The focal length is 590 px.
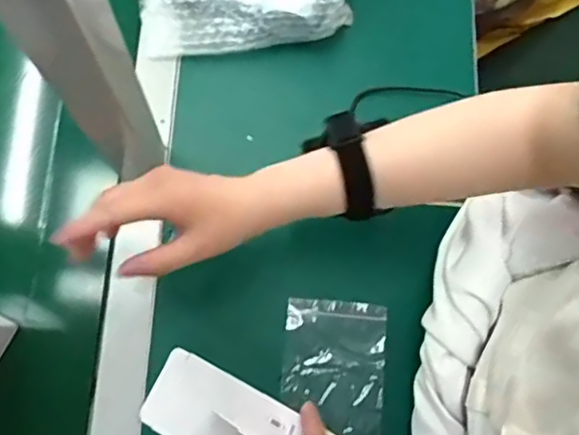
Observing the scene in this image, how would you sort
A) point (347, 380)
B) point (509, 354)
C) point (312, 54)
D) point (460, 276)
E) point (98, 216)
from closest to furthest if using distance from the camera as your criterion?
point (98, 216), point (509, 354), point (460, 276), point (347, 380), point (312, 54)

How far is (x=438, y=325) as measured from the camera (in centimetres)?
47.0

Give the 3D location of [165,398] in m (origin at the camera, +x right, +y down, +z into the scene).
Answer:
(-0.106, 0.153, 0.507)

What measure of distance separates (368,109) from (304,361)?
246 millimetres

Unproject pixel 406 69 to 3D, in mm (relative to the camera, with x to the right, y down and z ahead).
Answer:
(124, -157, 620)

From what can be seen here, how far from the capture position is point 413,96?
0.576 meters

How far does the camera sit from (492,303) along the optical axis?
0.461 meters

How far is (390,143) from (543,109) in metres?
0.098

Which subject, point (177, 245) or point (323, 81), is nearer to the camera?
point (177, 245)

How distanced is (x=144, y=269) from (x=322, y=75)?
0.307 meters

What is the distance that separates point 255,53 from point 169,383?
12.62 inches

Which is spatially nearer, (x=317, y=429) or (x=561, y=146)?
(x=561, y=146)

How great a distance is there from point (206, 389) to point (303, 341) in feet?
0.308

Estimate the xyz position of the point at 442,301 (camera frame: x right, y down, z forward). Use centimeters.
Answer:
(11.8, 6.4, 47.1)

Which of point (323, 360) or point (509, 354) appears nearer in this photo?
point (509, 354)

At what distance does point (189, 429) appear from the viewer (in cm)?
51.0

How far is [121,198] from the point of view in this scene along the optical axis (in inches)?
14.08

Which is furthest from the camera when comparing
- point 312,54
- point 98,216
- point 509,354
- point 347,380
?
point 312,54

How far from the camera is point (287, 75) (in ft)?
1.936

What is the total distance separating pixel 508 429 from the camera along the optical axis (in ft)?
1.177

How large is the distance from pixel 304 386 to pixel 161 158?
241mm

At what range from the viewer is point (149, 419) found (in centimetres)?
50.3

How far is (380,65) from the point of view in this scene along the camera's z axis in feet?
2.008
